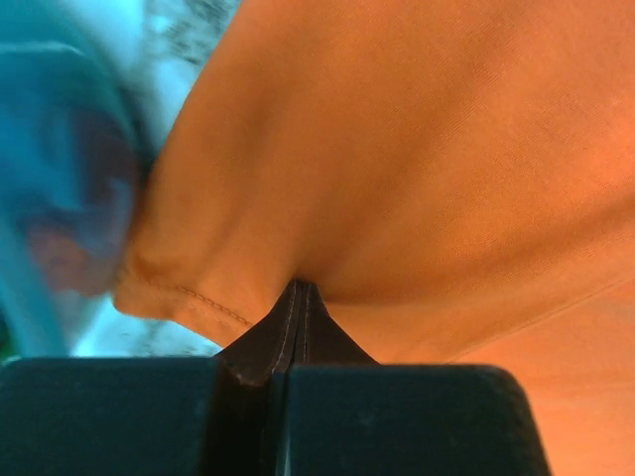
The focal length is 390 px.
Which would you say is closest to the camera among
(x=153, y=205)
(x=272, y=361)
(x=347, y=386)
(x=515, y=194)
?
(x=347, y=386)

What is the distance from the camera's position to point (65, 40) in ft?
0.348

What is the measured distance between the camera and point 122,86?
119 millimetres

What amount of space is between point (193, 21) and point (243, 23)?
0.050 feet

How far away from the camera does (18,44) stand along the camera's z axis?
98 millimetres

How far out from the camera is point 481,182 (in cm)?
10.8

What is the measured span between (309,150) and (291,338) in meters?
0.055

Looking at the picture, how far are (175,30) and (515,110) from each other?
0.093 metres

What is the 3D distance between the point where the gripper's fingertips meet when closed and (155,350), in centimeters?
10.7

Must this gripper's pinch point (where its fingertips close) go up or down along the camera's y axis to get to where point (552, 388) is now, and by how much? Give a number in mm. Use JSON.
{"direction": "down", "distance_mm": 36}

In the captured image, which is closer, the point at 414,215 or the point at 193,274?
the point at 414,215

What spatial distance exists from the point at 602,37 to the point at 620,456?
16.5 cm

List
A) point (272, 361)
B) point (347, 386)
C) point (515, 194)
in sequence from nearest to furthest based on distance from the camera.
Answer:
point (347, 386) → point (272, 361) → point (515, 194)

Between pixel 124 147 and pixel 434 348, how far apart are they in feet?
0.414

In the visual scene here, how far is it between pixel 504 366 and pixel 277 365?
107 millimetres

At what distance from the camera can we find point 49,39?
103mm

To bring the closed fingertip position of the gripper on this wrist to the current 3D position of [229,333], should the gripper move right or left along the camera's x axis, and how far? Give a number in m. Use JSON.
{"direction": "left", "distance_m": 0.033}

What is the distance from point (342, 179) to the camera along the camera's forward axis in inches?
4.62

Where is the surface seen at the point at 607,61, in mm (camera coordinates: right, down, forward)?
(65, -41, 86)

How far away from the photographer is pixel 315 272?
138 millimetres

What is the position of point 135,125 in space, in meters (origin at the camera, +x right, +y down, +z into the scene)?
(-0.060, -0.038, 0.126)

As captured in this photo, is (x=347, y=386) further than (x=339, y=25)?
No

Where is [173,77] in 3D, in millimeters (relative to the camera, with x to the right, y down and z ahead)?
(-44, -49, 115)

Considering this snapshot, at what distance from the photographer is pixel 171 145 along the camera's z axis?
0.414 feet

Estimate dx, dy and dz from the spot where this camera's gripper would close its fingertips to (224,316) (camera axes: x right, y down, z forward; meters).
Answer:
(-0.034, 0.012, 0.015)

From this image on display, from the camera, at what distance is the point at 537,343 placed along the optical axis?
0.442 feet
